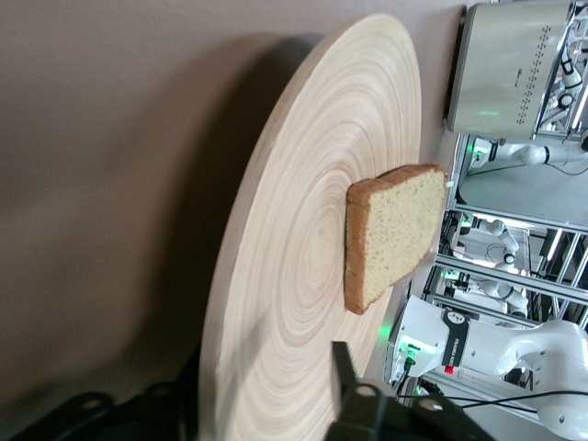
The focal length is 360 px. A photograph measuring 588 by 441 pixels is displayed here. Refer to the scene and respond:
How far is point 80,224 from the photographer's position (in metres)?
0.11

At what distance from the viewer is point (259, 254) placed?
138mm

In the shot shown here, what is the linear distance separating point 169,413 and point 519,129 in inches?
32.45

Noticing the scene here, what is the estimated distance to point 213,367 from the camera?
0.363 feet

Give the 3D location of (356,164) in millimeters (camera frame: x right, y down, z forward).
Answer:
(41, -42, 249)

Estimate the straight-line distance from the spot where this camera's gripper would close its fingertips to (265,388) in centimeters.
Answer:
3.5

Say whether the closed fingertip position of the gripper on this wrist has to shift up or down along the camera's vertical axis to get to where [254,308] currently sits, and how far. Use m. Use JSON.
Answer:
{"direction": "up", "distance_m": 0.027}

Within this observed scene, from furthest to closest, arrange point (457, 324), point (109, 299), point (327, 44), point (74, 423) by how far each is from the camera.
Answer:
point (457, 324), point (327, 44), point (109, 299), point (74, 423)

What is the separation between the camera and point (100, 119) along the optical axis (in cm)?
10.5

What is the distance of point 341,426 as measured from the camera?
90 mm

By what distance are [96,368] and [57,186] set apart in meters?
0.07

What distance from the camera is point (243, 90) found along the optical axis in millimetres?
159

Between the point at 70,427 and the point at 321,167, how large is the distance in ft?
0.51

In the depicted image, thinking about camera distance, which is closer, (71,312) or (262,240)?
(71,312)

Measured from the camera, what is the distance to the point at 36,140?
9.1 cm

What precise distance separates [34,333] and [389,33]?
0.707 ft

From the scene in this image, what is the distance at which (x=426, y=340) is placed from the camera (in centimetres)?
79.5

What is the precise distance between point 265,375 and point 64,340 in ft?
0.34

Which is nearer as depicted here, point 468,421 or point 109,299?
point 468,421

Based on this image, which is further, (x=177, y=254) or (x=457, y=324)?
(x=457, y=324)

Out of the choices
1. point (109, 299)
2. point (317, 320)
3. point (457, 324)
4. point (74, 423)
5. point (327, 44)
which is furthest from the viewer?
point (457, 324)

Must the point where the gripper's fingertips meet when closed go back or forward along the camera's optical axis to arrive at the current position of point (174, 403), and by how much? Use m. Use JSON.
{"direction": "back", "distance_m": 0.057}

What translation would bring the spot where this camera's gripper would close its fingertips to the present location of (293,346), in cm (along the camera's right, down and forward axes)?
(0.8, 1.4, 5.7)

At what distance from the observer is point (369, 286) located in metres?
0.30

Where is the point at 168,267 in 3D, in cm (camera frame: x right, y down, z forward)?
(-5.1, 1.7, 14.1)

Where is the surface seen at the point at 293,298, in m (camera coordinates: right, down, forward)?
(-0.002, 0.043, 0.209)

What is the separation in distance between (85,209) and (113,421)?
6.4cm
